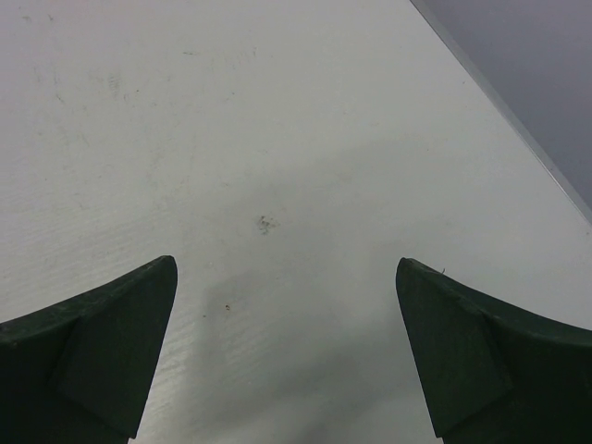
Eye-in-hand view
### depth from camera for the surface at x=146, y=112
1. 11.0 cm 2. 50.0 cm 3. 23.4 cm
3.

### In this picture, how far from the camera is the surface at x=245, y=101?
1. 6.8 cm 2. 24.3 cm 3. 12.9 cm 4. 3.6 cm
2.

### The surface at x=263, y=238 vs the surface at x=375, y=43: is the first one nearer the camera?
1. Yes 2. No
1.

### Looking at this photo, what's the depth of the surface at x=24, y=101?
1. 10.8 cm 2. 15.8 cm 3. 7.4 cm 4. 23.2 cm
4.

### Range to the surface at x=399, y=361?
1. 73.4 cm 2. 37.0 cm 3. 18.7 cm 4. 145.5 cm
3.

